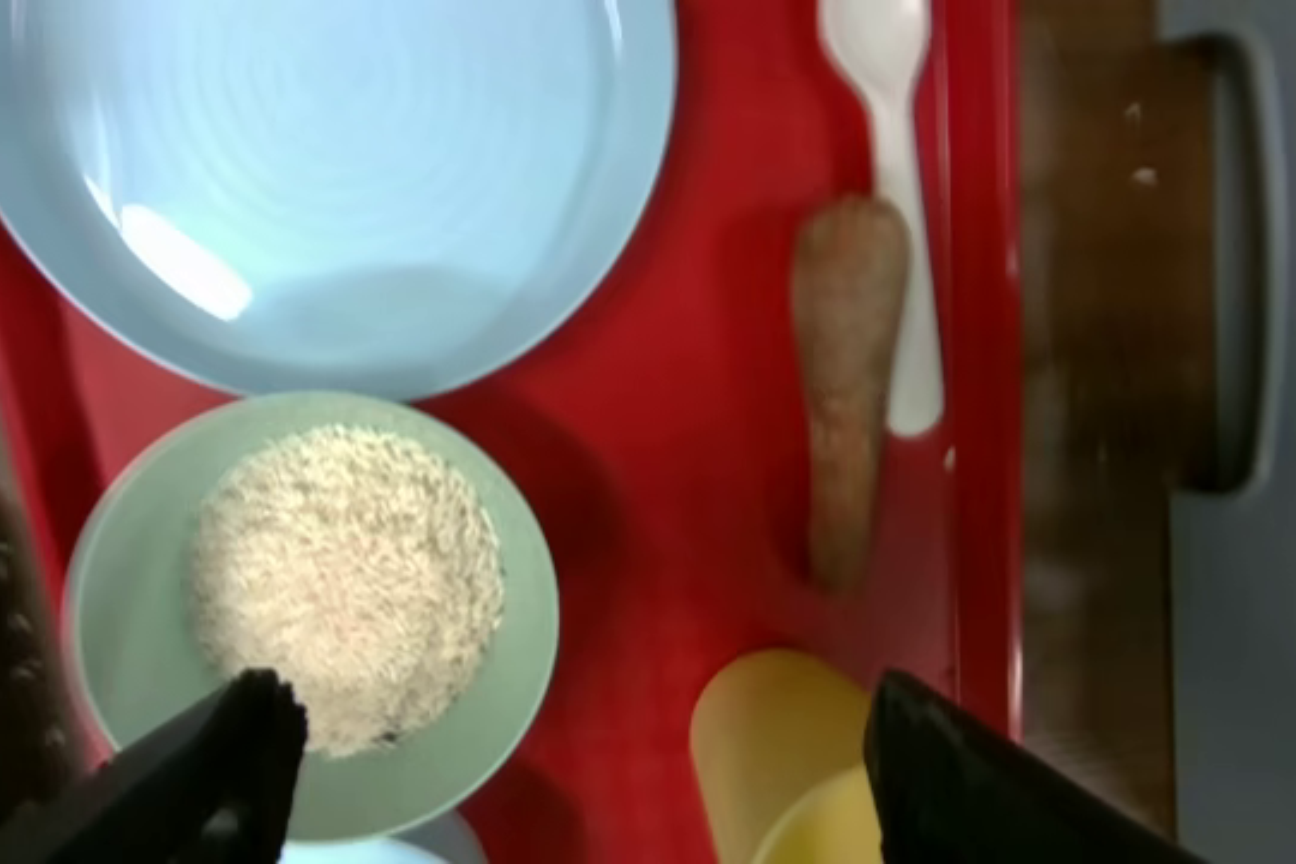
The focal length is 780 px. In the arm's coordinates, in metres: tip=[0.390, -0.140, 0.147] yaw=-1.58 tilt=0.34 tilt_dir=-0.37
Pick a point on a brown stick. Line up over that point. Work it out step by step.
Brown stick: at (853, 248)
Where the gripper would land: (523, 474)
Gap right in the image: about 0.089 m
Gap up in the image: about 0.069 m
Image right, in the arm's axes = (cos(yaw), sin(yaw)) = (cos(-1.58), sin(-1.58)) = (-0.009, -1.000)
Image up, in the arm's axes = (-sin(yaw), cos(yaw)) = (1.000, -0.009)
Move = gap right * image right + gap up * image up = 0.089 * (-0.009, -1.000) + 0.069 * (1.000, -0.009) = (0.068, -0.090) m
Target = tip + move = (0.390, -0.140) + (0.068, -0.090) = (0.458, -0.230) m
Distance to move = sqrt(0.068^2 + (-0.090)^2) = 0.113 m
Lined up to begin with (within 0.02 m)? 0.113 >= 0.02, so no
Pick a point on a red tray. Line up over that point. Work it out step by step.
Red tray: at (639, 421)
Where the gripper would land: (523, 474)
Gap right in the image: about 0.037 m
Gap up in the image: about 0.016 m
Image right, in the arm's axes = (cos(yaw), sin(yaw)) = (cos(-1.58), sin(-1.58)) = (-0.009, -1.000)
Image up, in the arm's axes = (-sin(yaw), cos(yaw)) = (1.000, -0.009)
Move = gap right * image right + gap up * image up = 0.037 * (-0.009, -1.000) + 0.016 * (1.000, -0.009) = (0.016, -0.037) m
Target = tip + move = (0.390, -0.140) + (0.016, -0.037) = (0.406, -0.177) m
Distance to move = sqrt(0.016^2 + (-0.037)^2) = 0.040 m
Lined up to begin with (within 0.02 m)? 0.040 >= 0.02, so no
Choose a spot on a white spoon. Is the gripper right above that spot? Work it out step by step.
White spoon: at (889, 58)
Where the gripper would land: (523, 474)
Gap right in the image: about 0.107 m
Gap up in the image: about 0.126 m
Image right, in the arm's axes = (cos(yaw), sin(yaw)) = (cos(-1.58), sin(-1.58)) = (-0.009, -1.000)
Image up, in the arm's axes = (-sin(yaw), cos(yaw)) = (1.000, -0.009)
Move = gap right * image right + gap up * image up = 0.107 * (-0.009, -1.000) + 0.126 * (1.000, -0.009) = (0.125, -0.108) m
Target = tip + move = (0.390, -0.140) + (0.125, -0.108) = (0.515, -0.248) m
Distance to move = sqrt(0.125^2 + (-0.108)^2) = 0.165 m
Lined up (within 0.02 m)? 0.165 >= 0.02, so no
